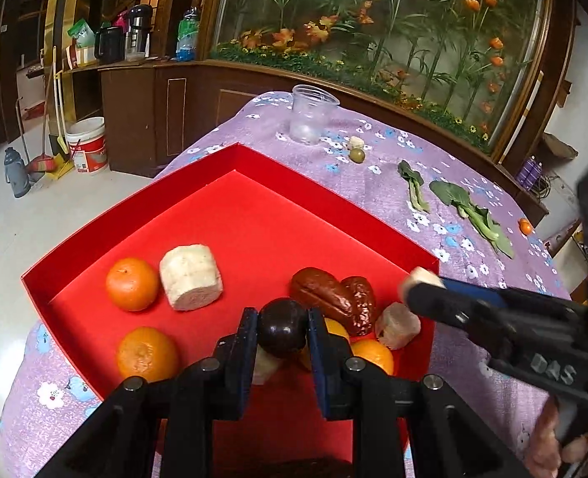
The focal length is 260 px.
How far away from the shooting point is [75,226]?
100.6 cm

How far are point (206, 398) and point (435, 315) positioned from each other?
4.51 inches

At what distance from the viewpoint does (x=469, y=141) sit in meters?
1.194

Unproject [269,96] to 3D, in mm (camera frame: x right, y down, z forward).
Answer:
(-55, -342, 547)

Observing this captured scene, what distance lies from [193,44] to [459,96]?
149.3cm

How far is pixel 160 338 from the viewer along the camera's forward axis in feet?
0.358

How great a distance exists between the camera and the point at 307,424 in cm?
12.0

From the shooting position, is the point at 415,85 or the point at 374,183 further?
the point at 415,85

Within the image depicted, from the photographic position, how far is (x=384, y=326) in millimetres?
166

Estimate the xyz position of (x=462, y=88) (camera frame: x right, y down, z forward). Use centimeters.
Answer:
(98.2, -87.3, 104.8)

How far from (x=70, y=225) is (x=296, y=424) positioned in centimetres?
150.9

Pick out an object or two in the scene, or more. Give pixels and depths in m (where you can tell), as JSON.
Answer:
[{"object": "white bucket", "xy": [86, 143], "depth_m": 1.158}, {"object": "purple flowered tablecloth", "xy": [375, 201], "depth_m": 0.323}, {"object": "clear plastic cup", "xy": [311, 113]}, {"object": "grey flask", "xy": [17, 171]}]

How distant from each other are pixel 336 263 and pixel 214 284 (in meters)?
0.114

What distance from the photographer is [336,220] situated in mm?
247

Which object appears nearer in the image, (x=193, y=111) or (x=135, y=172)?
(x=193, y=111)

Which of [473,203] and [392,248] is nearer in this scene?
[392,248]

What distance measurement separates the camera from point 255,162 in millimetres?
254

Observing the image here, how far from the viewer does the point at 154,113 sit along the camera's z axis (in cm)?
112.4
